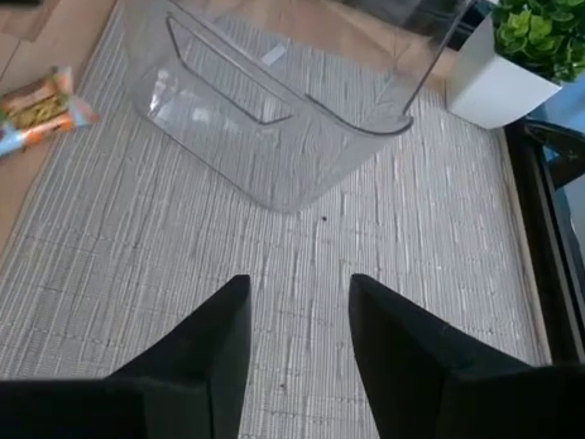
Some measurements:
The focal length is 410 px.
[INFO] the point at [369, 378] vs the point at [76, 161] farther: The point at [76, 161]
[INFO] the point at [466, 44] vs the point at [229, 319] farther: The point at [466, 44]
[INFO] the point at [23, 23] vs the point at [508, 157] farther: The point at [508, 157]
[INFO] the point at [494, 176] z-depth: 0.391m
